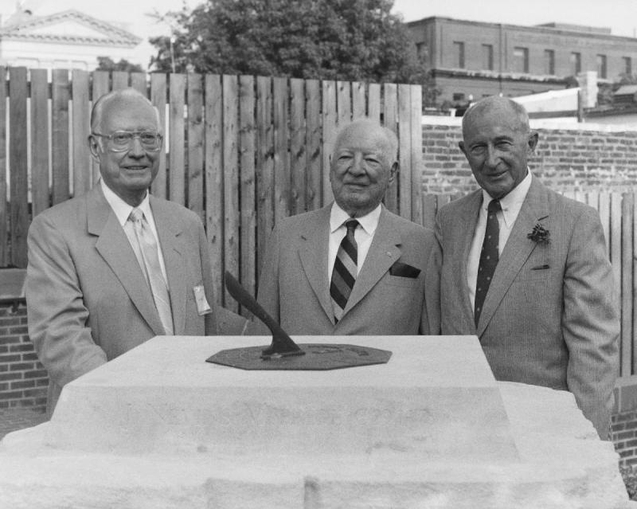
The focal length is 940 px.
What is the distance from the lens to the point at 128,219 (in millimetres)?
3217

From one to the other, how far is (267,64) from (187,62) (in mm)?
3753

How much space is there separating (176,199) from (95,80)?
108 cm

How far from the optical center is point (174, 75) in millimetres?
7234

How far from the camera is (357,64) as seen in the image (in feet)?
103

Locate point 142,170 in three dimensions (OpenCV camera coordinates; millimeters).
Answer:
(-596, -285, 3164)

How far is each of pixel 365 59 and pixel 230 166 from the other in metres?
24.9

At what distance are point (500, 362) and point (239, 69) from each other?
28.5 meters

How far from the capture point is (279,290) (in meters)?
3.60

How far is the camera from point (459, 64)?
193ft

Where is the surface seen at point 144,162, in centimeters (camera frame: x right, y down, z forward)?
(-59, -31, 315)

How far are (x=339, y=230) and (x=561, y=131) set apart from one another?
10.4m

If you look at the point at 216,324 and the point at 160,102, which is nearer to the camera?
the point at 216,324

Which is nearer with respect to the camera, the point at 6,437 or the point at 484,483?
the point at 484,483

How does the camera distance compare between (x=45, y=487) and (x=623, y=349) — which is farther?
(x=623, y=349)

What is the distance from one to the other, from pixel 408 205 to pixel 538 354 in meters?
4.87

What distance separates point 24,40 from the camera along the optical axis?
57.0 m

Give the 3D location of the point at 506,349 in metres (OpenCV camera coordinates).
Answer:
(0.63, 0.32, 3.14)

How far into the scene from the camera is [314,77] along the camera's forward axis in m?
29.7

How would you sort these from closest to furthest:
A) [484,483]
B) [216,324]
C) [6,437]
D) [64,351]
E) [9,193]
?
[484,483] < [6,437] < [64,351] < [216,324] < [9,193]

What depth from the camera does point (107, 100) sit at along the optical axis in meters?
3.22

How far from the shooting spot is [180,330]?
124 inches

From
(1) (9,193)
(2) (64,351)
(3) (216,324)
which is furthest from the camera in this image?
(1) (9,193)
